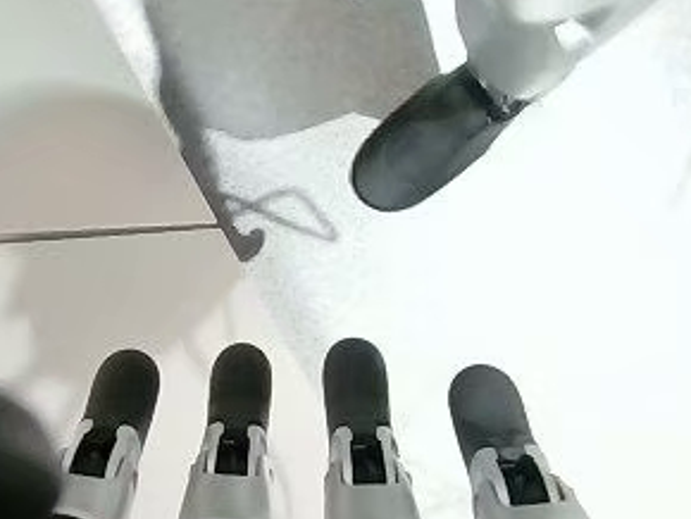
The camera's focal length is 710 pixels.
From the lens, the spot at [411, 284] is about fifty-six centimetres away.
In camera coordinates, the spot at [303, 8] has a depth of fifty-five centimetres.
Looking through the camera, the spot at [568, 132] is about fifty-four centimetres away.
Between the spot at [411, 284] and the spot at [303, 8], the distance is twenty-one centimetres.
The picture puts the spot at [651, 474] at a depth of fifty-five centimetres.
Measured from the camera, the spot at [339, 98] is fifty-five centimetres away.
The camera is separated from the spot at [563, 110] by fifty-four centimetres.
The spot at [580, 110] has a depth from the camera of fifty-four centimetres.
